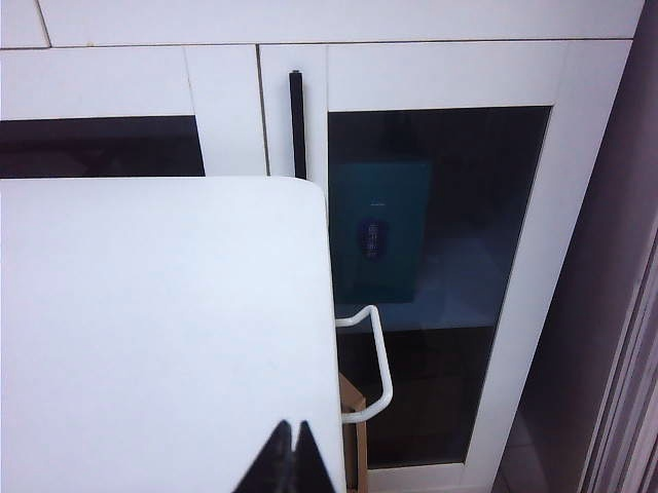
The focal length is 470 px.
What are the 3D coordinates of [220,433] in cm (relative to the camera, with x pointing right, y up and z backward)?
(-5.5, -9.0, -22.5)

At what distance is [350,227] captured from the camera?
60.8 cm

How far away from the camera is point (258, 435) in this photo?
0.23m

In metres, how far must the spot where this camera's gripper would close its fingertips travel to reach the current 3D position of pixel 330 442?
0.14

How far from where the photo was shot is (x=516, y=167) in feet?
1.90

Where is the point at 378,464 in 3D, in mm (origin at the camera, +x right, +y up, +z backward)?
(84, -422, -901)

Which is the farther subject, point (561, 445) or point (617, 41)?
point (561, 445)

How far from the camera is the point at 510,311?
69.7cm

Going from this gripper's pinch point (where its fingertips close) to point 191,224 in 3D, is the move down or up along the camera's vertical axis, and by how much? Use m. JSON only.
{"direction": "up", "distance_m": 0.055}

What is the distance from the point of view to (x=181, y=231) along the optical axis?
0.39 metres

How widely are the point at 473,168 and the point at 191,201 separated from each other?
1.118 feet

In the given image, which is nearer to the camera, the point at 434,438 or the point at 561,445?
the point at 561,445

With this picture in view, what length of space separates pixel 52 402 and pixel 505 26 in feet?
1.66

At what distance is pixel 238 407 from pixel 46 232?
25.2cm

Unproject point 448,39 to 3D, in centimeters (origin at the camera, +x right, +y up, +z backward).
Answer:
(11.8, 21.4, -48.9)

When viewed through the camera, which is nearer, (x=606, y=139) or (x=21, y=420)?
(x=21, y=420)

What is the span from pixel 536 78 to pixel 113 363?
49.6 centimetres

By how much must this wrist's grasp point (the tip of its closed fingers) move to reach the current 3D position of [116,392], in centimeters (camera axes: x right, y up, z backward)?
(-10.5, -4.0, -14.9)

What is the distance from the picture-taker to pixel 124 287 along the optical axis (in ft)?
1.05

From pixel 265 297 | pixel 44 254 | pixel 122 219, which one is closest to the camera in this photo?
pixel 265 297

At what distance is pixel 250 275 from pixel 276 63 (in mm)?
258

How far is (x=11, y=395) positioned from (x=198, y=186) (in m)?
0.26

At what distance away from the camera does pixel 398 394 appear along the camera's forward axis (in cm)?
80.0

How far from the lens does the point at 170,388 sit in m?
0.25

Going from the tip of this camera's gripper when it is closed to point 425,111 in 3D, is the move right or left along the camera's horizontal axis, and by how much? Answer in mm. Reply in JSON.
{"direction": "right", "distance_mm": 111}

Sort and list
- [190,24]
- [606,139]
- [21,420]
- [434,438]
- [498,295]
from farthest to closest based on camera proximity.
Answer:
1. [434,438]
2. [498,295]
3. [606,139]
4. [190,24]
5. [21,420]

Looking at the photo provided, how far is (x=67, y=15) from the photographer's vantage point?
1.463ft
